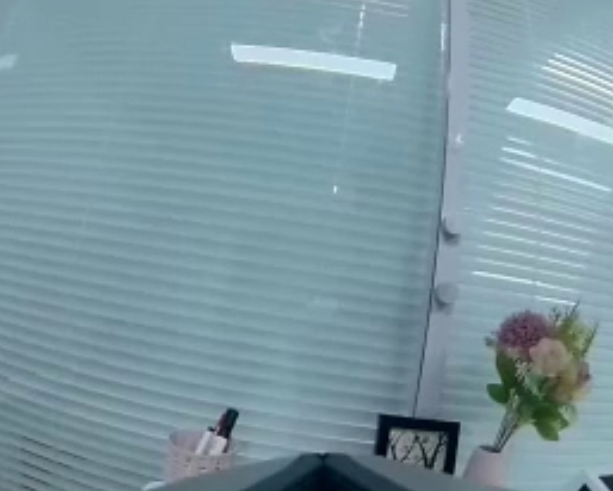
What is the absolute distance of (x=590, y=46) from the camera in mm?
593

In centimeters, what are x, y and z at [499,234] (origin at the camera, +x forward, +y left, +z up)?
(51.3, -29.8, 2.1)

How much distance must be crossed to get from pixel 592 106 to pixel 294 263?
2.114 feet

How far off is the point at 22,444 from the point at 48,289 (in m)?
0.273

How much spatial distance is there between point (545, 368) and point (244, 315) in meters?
0.383

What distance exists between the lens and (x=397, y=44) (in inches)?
22.72

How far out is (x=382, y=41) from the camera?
0.578 metres

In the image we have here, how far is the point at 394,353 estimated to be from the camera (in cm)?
48.2

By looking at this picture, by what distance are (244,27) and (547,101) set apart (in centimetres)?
55.4

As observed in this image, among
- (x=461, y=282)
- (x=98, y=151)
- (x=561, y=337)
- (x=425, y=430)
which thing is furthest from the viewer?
(x=98, y=151)

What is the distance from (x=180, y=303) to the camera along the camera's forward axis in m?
0.503

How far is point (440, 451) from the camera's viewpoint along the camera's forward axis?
41.3 centimetres

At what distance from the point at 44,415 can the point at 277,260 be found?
18.18 inches

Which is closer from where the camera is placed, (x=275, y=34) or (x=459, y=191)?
(x=459, y=191)

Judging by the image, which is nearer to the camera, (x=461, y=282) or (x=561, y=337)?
(x=561, y=337)

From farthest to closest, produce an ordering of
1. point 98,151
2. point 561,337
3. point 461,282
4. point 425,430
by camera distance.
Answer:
point 98,151, point 461,282, point 425,430, point 561,337

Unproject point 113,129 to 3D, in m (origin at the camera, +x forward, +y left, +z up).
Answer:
(0.558, 0.321, 0.197)

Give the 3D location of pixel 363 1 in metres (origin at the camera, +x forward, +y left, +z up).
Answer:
(0.597, -0.099, 0.451)

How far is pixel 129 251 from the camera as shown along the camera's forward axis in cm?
51.9

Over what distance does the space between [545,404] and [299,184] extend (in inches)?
17.07

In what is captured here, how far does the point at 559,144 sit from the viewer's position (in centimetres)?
54.6

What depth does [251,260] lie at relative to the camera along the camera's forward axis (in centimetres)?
51.2
